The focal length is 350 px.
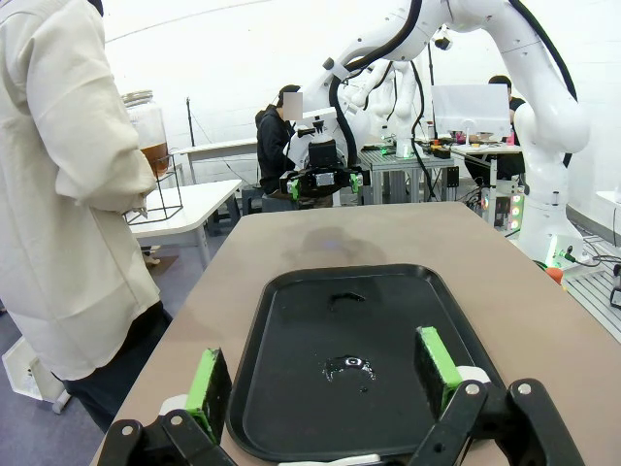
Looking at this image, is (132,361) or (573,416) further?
(132,361)

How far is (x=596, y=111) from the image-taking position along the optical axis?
7.476 ft

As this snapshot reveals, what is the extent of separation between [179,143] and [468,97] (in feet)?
10.745

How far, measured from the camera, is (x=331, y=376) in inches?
14.24

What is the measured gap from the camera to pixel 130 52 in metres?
3.341

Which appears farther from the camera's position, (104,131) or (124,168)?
(124,168)

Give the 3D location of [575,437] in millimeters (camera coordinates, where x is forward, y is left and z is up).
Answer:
(233, -244, -175)

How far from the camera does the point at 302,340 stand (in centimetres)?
42.3

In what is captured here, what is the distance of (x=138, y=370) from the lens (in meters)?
0.476

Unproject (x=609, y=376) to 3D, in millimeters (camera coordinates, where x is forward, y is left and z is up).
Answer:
(285, -337, -143)

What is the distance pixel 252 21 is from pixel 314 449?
4.167 m

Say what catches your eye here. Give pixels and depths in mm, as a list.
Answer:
- tray (290, 388): 349 mm

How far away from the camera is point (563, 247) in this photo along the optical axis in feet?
2.278

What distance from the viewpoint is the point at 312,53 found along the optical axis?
349.4cm

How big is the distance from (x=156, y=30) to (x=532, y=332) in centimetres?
453.2

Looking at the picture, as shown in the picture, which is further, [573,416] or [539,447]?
[573,416]

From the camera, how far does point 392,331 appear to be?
425 mm

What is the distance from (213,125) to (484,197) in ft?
9.990
